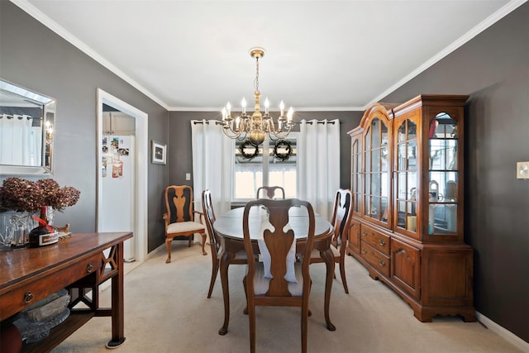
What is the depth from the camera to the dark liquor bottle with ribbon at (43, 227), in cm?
141.4
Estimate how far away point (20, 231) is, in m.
1.395
